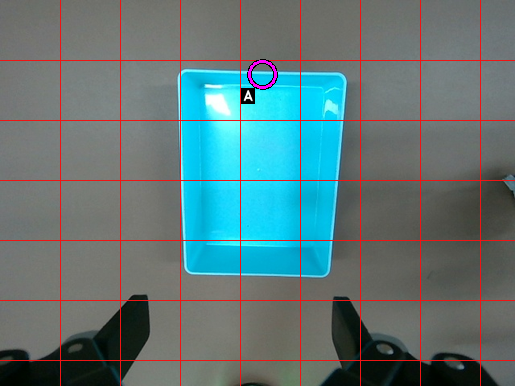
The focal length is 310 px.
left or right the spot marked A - right
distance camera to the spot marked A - 0.454 m
